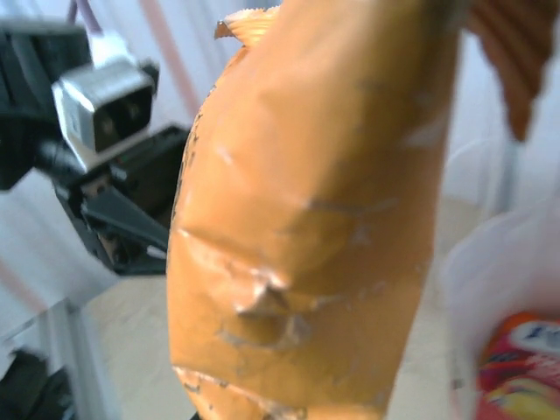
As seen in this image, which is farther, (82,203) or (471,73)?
(471,73)

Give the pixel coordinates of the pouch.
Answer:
(306, 227)

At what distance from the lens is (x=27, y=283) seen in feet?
2.434

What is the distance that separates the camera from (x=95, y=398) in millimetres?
557

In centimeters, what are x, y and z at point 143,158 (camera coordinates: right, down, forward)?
(-8.8, -3.2, 22.6)

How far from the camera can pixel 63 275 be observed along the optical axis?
0.777 meters

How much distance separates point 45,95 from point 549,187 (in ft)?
2.170

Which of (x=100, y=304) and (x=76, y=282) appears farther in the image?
(x=76, y=282)

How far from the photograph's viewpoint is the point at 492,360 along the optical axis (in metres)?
0.326

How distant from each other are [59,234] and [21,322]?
221 millimetres

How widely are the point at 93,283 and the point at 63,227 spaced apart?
160mm

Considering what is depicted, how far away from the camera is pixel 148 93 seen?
7.57 inches

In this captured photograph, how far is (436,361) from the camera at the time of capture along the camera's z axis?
453mm

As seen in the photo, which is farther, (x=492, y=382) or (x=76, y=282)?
(x=76, y=282)

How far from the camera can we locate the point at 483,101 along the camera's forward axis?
54.7 centimetres

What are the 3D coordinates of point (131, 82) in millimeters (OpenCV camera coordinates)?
(-78, -67, 184)

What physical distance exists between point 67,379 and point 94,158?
56.6 cm

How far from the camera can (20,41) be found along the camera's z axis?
21.8cm
